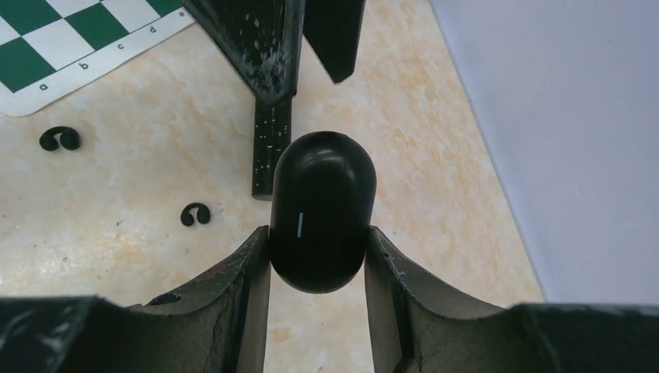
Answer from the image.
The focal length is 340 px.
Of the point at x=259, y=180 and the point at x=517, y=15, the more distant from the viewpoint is the point at x=517, y=15.
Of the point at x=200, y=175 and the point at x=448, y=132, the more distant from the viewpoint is the point at x=448, y=132.
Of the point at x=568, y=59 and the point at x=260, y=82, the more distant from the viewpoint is the point at x=568, y=59.
